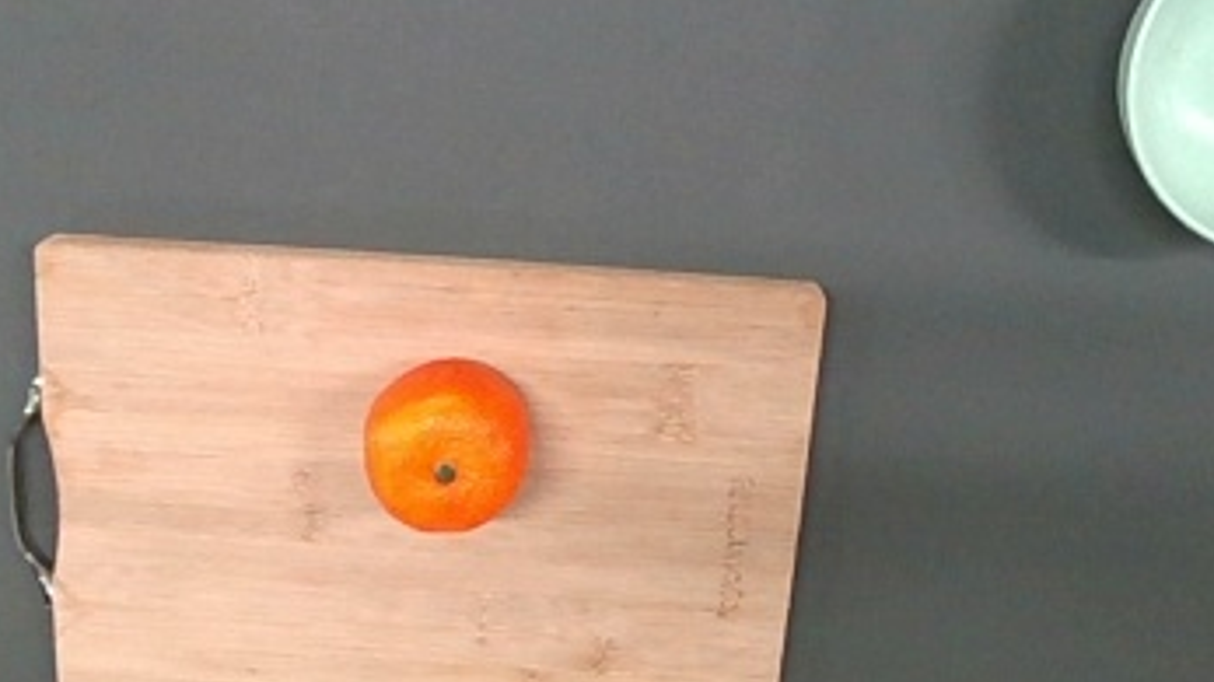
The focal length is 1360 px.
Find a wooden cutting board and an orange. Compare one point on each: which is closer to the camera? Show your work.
Wooden cutting board: at (246, 606), depth ~ 60.8 cm
Orange: at (449, 424), depth ~ 52.3 cm
Compare the depths: 52.3 < 60.8
Answer: orange
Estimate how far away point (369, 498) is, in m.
0.590
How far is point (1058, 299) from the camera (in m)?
0.566
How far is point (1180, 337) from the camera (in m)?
0.568
